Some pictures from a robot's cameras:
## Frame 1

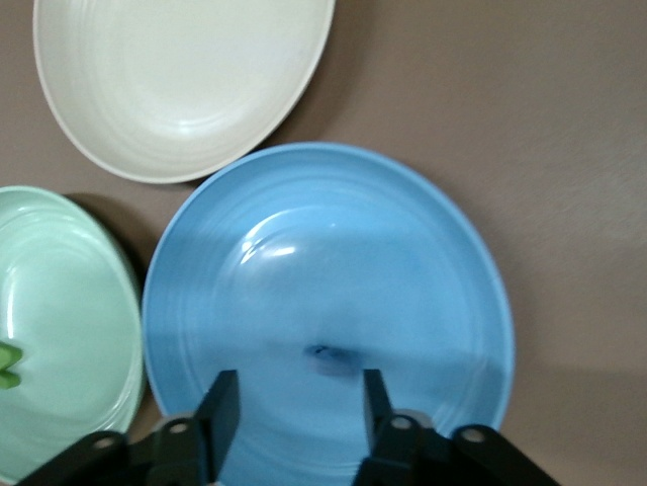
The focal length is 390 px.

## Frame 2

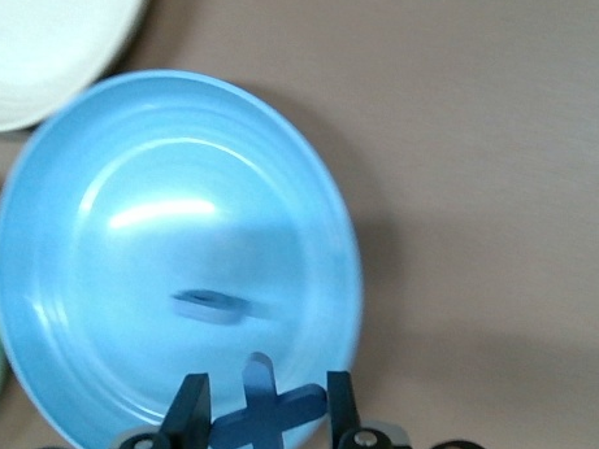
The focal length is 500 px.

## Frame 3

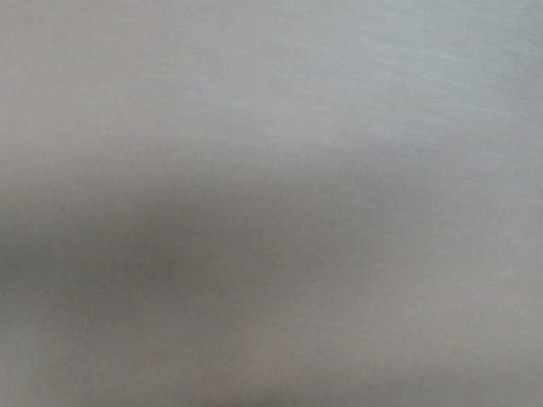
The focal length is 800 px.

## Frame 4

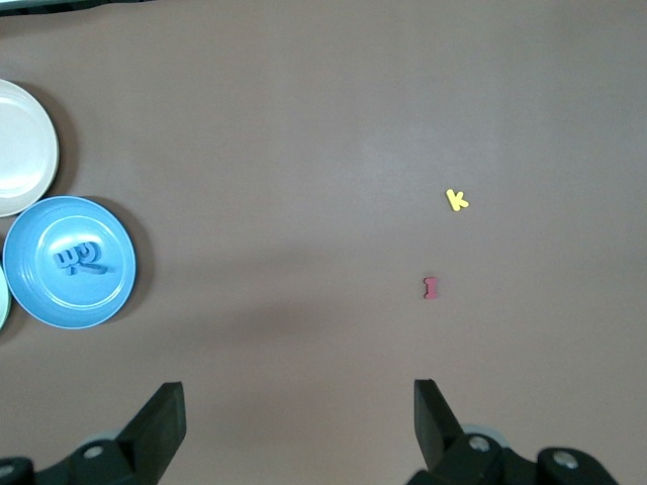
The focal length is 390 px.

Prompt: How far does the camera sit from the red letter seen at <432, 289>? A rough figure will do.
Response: ~58cm.

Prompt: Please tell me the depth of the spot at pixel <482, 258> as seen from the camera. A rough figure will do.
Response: ~58cm.

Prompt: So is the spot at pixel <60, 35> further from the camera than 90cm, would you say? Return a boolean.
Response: False

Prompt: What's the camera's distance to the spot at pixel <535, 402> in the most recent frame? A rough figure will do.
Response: ~59cm.

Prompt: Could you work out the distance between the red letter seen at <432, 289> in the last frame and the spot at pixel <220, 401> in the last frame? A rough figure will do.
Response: ~37cm.

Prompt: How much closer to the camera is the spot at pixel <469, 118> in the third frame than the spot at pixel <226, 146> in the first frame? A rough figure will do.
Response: 6cm.

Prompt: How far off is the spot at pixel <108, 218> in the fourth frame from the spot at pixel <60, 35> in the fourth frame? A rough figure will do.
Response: ~28cm.

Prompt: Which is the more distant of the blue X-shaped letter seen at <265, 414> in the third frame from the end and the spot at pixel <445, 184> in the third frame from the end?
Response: The spot at pixel <445, 184> in the third frame from the end.

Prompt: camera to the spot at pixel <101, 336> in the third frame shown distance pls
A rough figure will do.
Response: ~17cm.

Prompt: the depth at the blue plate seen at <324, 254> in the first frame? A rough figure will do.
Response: ~22cm.

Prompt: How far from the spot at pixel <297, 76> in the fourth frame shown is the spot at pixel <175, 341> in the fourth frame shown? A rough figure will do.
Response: ~44cm.

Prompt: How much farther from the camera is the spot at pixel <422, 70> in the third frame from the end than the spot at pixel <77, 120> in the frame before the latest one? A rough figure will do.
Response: 6cm.

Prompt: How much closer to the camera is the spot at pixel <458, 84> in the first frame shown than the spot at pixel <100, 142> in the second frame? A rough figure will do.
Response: 6cm.

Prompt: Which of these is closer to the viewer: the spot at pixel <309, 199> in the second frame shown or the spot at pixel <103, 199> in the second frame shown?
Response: The spot at pixel <309, 199> in the second frame shown.

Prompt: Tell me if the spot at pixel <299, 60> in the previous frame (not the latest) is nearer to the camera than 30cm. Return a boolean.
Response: True

